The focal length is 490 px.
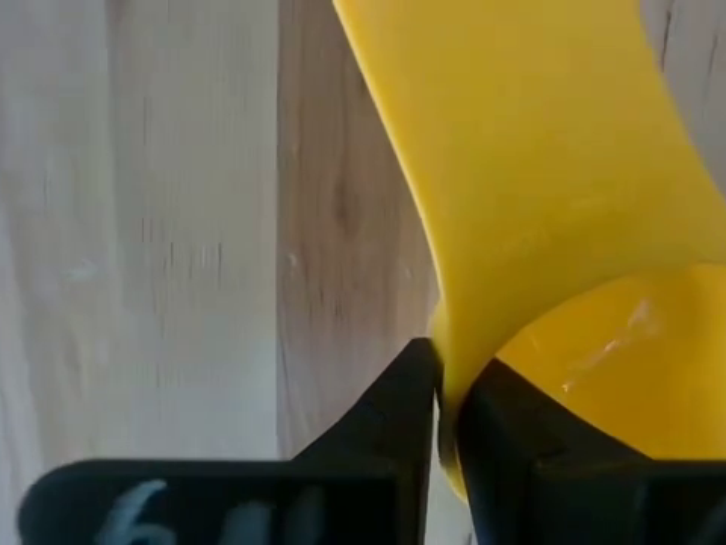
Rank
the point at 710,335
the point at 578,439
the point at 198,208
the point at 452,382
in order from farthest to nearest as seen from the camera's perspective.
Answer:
the point at 198,208, the point at 710,335, the point at 452,382, the point at 578,439

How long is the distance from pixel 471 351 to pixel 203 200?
0.09m

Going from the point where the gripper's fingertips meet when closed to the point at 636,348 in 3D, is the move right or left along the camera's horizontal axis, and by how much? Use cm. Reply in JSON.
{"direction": "right", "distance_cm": 4.9}

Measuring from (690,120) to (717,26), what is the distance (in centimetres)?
2.6

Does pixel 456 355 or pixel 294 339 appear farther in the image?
pixel 294 339

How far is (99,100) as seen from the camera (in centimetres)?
13.5

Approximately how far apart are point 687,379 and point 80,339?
0.540ft

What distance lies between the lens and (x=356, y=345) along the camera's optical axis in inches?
5.77

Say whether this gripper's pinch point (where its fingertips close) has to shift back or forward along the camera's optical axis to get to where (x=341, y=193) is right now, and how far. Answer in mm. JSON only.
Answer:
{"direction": "forward", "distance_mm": 30}

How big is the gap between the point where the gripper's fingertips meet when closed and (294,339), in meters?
0.05

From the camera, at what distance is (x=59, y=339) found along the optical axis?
0.484 ft

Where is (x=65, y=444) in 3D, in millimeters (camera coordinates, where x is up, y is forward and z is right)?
(-52, 154, -89)

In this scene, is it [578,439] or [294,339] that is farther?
[294,339]

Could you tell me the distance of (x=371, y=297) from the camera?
5.66 inches

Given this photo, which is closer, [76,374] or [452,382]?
[452,382]

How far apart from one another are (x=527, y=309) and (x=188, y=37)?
11.1 cm

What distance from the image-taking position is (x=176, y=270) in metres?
0.14

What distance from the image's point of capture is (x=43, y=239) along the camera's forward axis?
14.2 centimetres

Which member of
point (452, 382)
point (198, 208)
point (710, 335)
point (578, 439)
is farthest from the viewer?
point (198, 208)

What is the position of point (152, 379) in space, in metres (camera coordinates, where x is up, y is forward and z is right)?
(-0.032, 0.149, -0.062)

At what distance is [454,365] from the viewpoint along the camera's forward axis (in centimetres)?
9.2

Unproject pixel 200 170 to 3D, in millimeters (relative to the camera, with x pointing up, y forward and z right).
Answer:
(28, 138, -44)

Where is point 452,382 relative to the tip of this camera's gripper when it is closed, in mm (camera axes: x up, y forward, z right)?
(0, -19, -2)

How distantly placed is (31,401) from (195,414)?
48mm

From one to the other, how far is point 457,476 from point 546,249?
4.8cm

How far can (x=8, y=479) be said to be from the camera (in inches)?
6.15

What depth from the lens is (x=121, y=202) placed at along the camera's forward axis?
14.0 centimetres
